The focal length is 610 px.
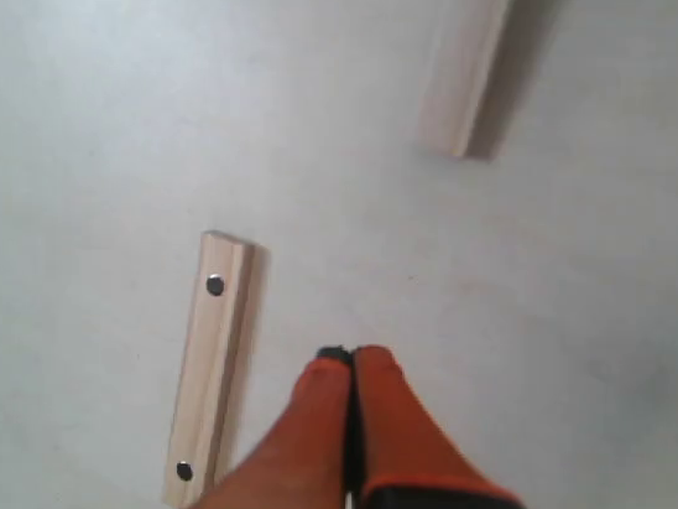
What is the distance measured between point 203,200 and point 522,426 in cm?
13.1

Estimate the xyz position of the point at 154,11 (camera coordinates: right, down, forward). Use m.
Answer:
(-0.065, -0.085, 0.214)

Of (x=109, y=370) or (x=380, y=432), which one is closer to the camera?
(x=380, y=432)

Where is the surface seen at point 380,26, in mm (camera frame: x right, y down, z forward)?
(12, -69, 181)

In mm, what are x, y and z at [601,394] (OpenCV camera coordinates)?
(75, 40, 175)

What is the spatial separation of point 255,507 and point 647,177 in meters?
0.137

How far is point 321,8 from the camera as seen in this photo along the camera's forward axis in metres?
0.188

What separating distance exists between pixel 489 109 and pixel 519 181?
0.88 inches

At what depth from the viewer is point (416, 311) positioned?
0.193m

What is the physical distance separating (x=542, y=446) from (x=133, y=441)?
0.531 ft

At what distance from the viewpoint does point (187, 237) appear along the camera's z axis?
225 millimetres

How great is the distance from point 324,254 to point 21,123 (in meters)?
0.141

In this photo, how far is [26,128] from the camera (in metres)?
0.249

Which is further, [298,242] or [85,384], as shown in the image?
[85,384]

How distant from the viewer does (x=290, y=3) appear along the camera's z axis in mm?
192

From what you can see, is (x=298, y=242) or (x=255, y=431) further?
(x=255, y=431)

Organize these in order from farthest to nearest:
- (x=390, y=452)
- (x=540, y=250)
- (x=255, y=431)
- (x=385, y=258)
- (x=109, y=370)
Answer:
(x=109, y=370), (x=255, y=431), (x=385, y=258), (x=540, y=250), (x=390, y=452)

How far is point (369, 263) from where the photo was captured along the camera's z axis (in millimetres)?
197

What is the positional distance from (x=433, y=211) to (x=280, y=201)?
54 millimetres

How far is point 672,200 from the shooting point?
15.8cm

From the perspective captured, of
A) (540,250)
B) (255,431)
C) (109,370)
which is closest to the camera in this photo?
(540,250)

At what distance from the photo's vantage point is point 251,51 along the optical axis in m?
0.201

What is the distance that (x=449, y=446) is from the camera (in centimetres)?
8.3
